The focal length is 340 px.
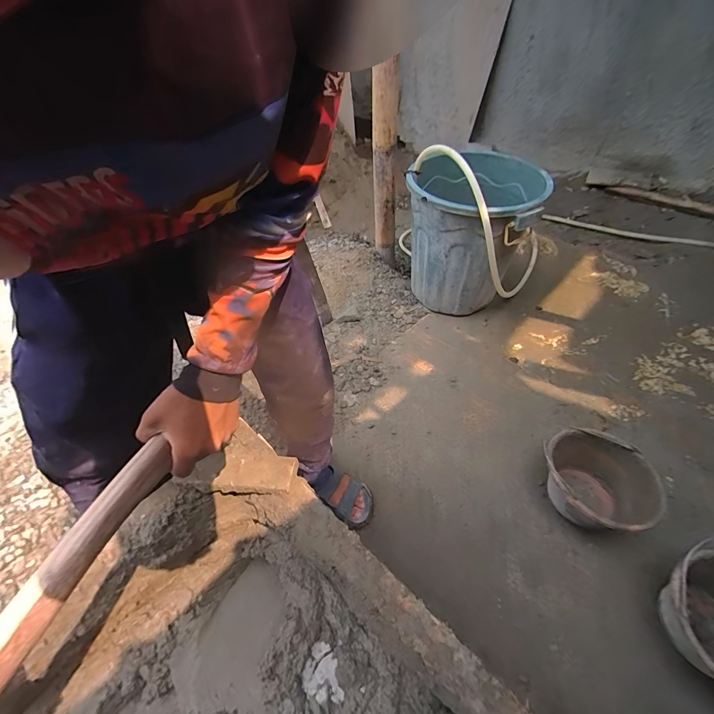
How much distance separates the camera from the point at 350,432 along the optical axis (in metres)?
1.116

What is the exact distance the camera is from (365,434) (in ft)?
3.639

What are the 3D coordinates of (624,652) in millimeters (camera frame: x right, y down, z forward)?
(569, 628, 722)

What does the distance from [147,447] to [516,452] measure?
3.319 feet

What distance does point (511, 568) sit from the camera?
85.7cm

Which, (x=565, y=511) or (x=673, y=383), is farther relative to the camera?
(x=673, y=383)

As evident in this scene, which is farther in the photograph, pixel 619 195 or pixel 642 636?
pixel 619 195

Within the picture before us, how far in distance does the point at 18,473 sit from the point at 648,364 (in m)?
2.085

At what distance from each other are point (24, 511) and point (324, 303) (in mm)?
1036

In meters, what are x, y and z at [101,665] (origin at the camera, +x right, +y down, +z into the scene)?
(-0.484, 0.584, 0.643)

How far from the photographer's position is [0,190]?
0.187m

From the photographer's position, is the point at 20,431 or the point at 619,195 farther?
the point at 619,195

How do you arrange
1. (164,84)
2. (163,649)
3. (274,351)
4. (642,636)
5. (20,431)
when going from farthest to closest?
(20,431) > (642,636) > (163,649) > (274,351) > (164,84)

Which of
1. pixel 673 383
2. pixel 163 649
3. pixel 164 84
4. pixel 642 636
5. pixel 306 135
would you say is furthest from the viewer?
pixel 673 383

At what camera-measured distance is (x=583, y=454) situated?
36.53 inches

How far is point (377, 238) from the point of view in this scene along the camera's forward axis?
1.567 metres

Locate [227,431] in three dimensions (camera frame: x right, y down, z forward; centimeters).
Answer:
(-14.6, 8.3, 38.0)

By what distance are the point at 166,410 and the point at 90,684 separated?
687 mm

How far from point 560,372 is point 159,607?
1.327 m

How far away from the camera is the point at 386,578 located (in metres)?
0.544

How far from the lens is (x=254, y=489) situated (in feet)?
2.071

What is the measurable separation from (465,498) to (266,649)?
61.0cm

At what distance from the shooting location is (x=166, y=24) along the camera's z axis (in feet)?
0.497
